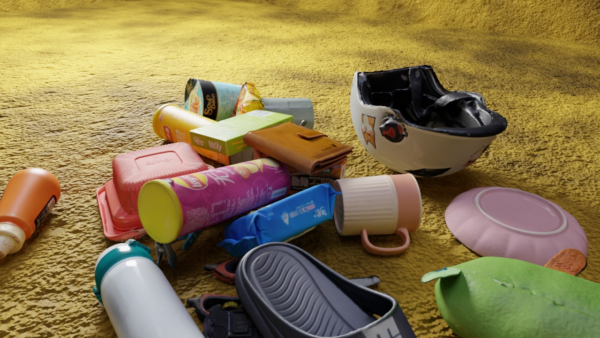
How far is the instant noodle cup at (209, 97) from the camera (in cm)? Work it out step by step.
Edges: (184, 94), (236, 102)
Physical size across the view ~ 11.3 cm
Apparent size = sqrt((236 - 184)**2 + (102 - 94)**2) = 53 px
Focal length ~ 430 px
Distance from the camera = focal length * physical size / apparent size = 430 * 11.3 / 53 = 91.7 cm
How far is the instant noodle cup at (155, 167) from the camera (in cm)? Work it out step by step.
Edges: (104, 235), (193, 148)
Physical size across the view ~ 18.3 cm
Apparent size = sqrt((193 - 104)**2 + (235 - 148)**2) = 124 px
Distance from the camera = focal length * physical size / apparent size = 430 * 18.3 / 124 = 63.5 cm
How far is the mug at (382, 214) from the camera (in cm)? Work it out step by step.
Edges: (333, 214), (422, 214)
Physical size across the view ~ 12.3 cm
Apparent size = 422 - 333 = 89 px
Distance from the camera = focal length * physical size / apparent size = 430 * 12.3 / 89 = 59.4 cm
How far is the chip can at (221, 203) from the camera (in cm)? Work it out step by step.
Edges: (139, 214), (290, 184)
Physical size across the view ~ 20.0 cm
Apparent size = sqrt((290 - 139)**2 + (214 - 184)**2) = 154 px
Distance from the camera = focal length * physical size / apparent size = 430 * 20.0 / 154 = 55.8 cm
